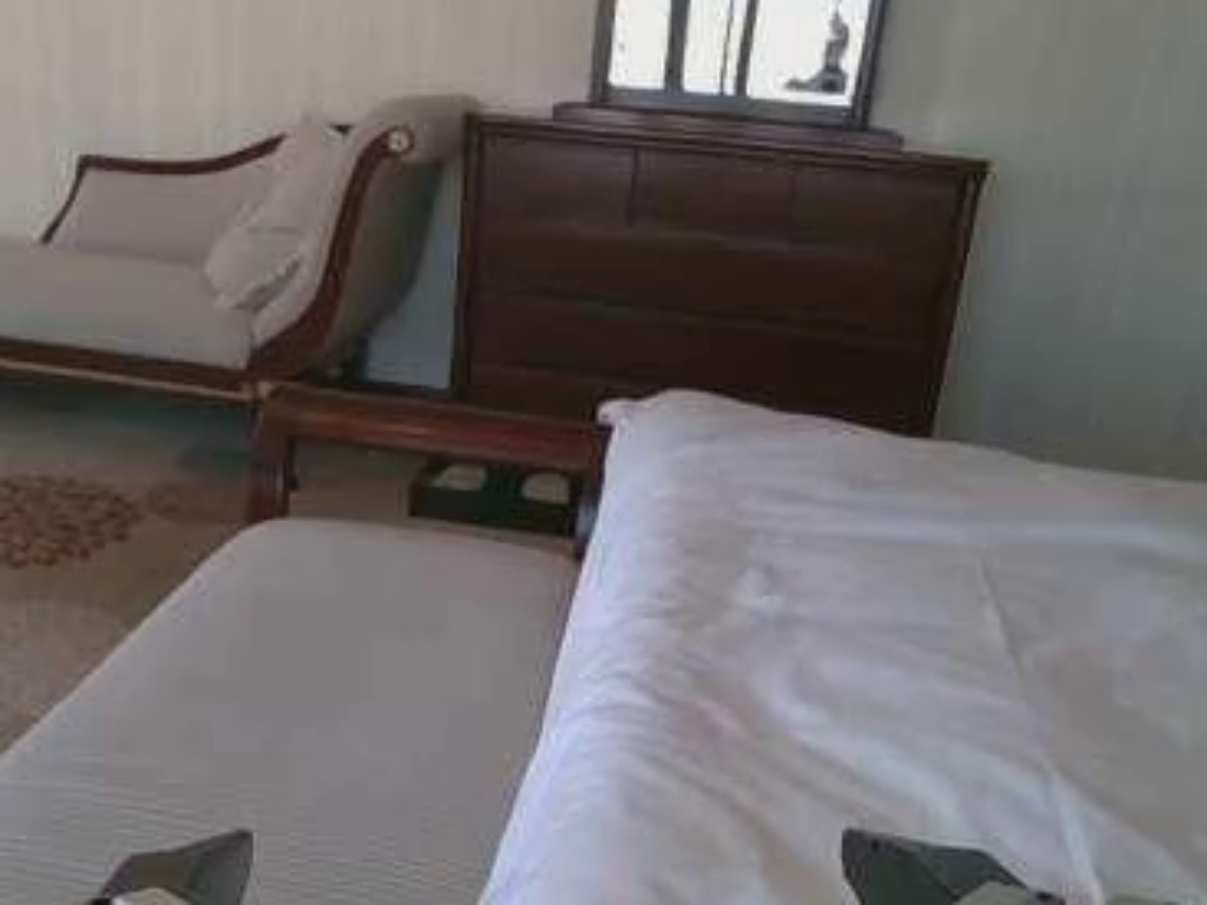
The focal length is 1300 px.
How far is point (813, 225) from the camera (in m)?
2.922
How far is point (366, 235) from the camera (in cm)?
292.9
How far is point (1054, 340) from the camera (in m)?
3.355
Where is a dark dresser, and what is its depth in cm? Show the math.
Position in the image: (777, 271)
Edge pixels: (463, 262), (959, 289)
Size in pixels = sqrt((959 - 463)^2 + (289 - 262)^2) = 497 px
Physical size ≈ 113.7 cm
Distance from the camera = focal length * physical size / size in pixels = 1300 * 113.7 / 497 = 297.4 cm
